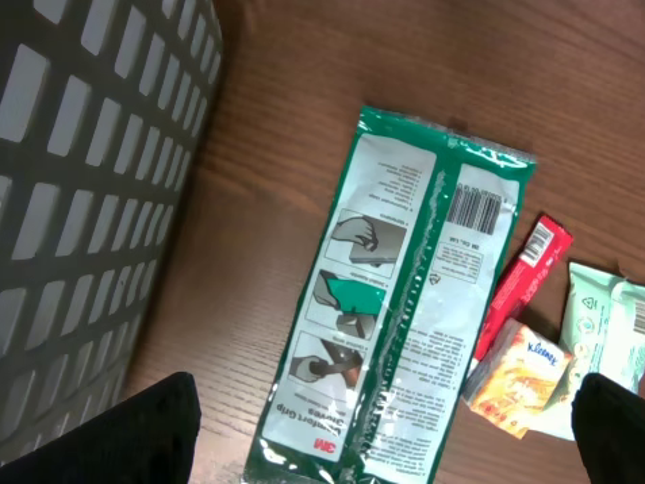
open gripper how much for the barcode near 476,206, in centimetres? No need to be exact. 3cm.
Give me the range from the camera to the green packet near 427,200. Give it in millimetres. 326mm.
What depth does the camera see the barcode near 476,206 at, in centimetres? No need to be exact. 33cm.
